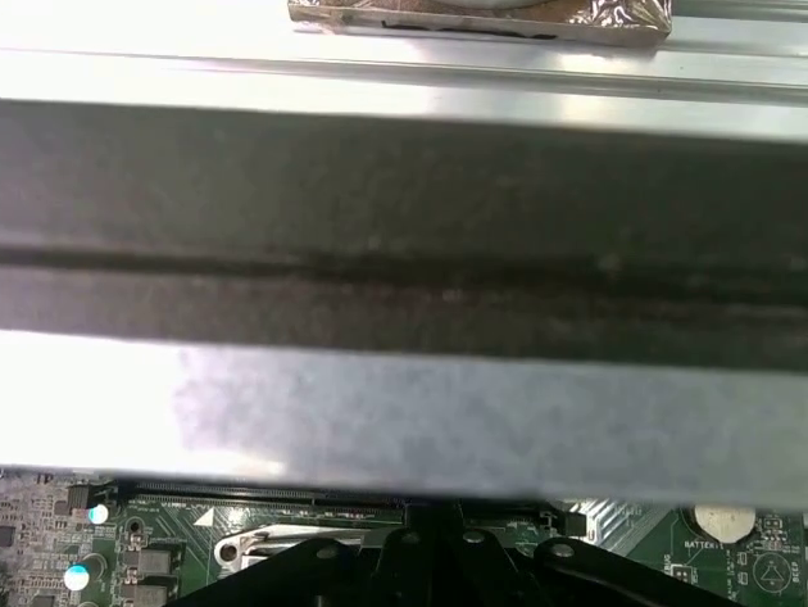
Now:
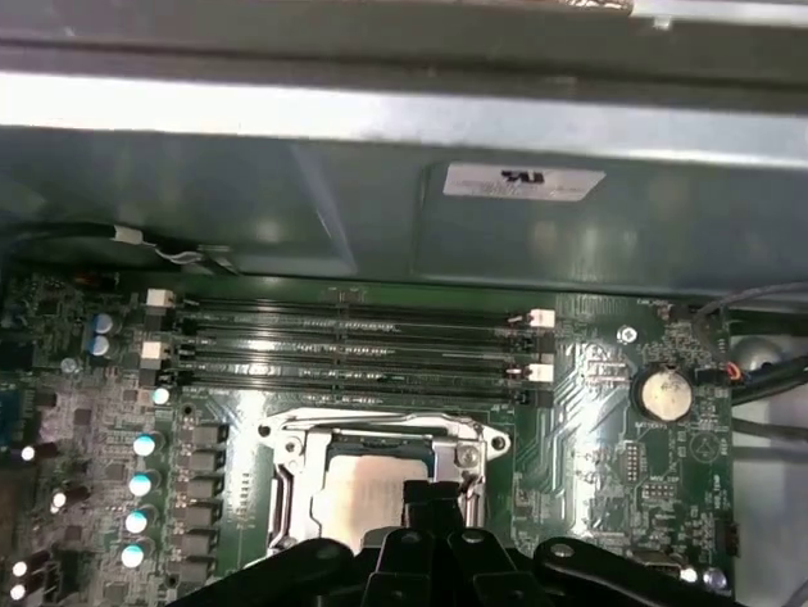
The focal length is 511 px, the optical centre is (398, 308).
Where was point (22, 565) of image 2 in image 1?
out of view
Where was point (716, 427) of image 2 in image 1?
[784, 548]
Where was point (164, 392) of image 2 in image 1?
[103, 509]
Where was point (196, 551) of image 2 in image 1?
out of view
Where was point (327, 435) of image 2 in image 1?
hidden
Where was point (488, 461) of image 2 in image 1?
hidden
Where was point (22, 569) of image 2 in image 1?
out of view
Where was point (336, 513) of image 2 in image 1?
out of view
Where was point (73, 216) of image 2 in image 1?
out of view
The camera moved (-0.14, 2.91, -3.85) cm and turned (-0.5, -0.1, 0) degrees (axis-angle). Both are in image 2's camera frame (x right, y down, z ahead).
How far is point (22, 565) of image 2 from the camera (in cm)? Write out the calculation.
In image 1: out of view, so can't triangulate
Depth ≈ 18.7 cm
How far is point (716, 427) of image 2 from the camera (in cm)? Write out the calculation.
In image 1: (784, 548)
Lens distortion: small
Corrected for the turn = (784, 548) rotated by (0.5, 0.1, 0) degrees = (784, 543)
Shift in y = 543 − 427 = 116 px
Pixels from centre = 543 − 308 = 235 px
Depth = (focal length × move down − pixels from centre × move ahead) / shift = (511 × 2.91 − 235 × (-3.85)) / 116 = (1487.01 − (-904.75)) / 116 = 2391.76 / 116 = 20.6 cm
